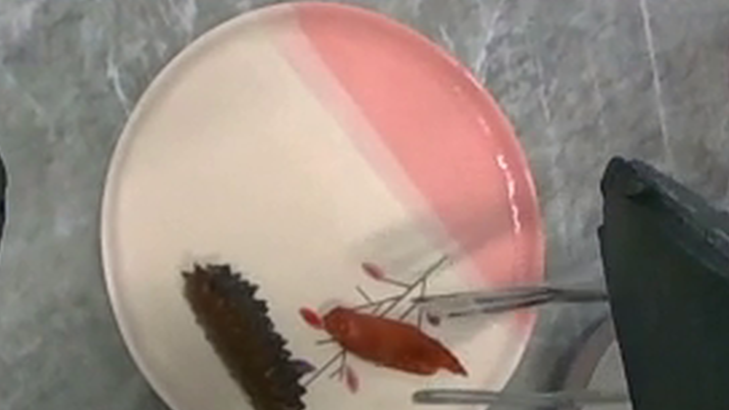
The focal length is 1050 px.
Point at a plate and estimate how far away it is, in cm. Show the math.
Pixel: (309, 151)
Endpoints: (114, 159), (472, 289)
Span in the image = √((472 − 114)² + (289 − 159)²) = 381 px
True span ≈ 17.5 cm
Depth = focal length × true span / span in the image = 1050 × 17.5 / 381 = 48.2 cm
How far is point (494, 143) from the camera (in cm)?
51.2
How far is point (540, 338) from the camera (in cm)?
50.3
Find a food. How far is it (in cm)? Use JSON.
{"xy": [226, 306], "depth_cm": 42.3}
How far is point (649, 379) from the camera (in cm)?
12.5
